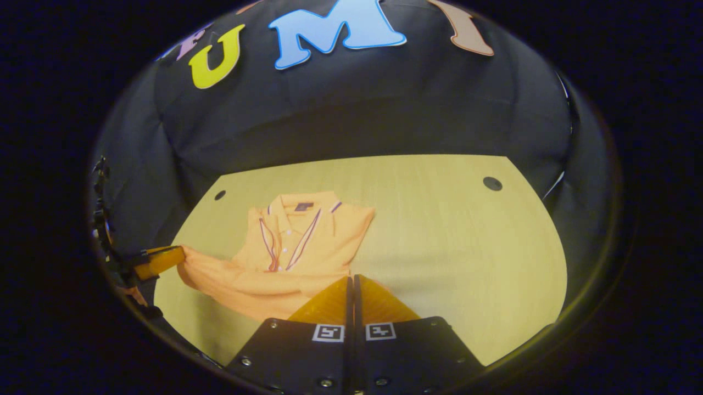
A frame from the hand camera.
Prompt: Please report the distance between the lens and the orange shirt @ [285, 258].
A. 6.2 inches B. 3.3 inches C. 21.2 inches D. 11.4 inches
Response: D

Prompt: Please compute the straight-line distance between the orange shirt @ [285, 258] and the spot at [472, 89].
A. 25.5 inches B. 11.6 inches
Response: A

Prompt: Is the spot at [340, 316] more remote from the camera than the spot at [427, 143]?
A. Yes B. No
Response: B

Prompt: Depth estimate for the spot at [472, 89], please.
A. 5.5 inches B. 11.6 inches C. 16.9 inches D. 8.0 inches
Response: B

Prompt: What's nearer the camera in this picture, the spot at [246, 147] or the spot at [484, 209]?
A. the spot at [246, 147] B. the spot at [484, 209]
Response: B

